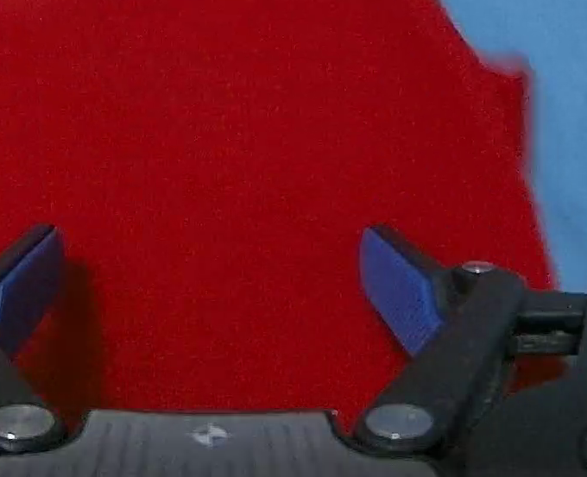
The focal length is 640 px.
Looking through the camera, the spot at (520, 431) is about 6cm away.
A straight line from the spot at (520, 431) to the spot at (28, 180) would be 15cm long.
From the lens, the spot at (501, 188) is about 17cm away.
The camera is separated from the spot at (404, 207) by 17cm.
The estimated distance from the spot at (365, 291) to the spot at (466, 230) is 3cm.
